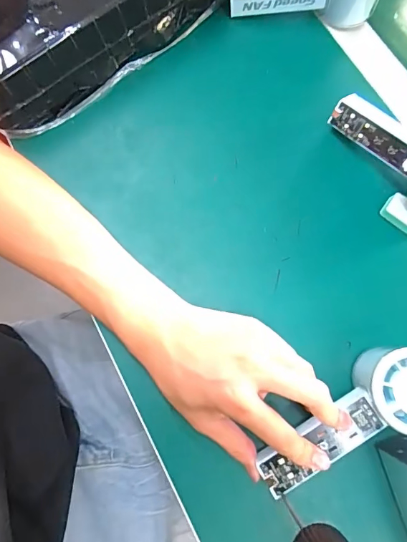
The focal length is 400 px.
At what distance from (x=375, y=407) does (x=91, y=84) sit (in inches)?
14.81

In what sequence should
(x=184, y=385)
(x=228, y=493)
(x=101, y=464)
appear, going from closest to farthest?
(x=184, y=385) < (x=228, y=493) < (x=101, y=464)

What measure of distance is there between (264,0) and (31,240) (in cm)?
33.3

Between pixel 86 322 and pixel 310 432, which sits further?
pixel 86 322

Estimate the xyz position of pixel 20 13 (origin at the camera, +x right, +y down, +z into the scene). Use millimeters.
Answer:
(-181, -255, 363)

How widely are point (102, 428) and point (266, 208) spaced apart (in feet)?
1.08

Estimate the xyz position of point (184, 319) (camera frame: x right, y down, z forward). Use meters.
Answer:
(-0.015, 0.037, 0.314)

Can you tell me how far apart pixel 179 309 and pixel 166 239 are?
7.8 cm

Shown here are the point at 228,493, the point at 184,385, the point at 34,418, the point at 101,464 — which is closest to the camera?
the point at 184,385

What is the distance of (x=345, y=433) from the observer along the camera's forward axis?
0.992 feet

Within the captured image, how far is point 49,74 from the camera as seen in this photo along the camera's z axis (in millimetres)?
334

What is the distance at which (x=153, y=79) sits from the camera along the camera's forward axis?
15.94 inches

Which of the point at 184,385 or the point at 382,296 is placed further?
the point at 382,296

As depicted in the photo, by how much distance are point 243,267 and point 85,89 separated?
0.779 ft

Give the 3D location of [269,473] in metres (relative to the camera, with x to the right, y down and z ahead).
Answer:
(0.047, 0.143, 0.303)

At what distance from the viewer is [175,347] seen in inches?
11.68

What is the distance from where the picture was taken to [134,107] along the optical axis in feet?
1.30

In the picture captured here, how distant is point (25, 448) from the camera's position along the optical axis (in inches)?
14.68

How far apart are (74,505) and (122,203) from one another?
35.0 centimetres

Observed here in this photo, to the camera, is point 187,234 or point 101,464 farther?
point 101,464

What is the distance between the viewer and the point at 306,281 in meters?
0.36

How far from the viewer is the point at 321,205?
0.38 m

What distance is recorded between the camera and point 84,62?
0.35 meters
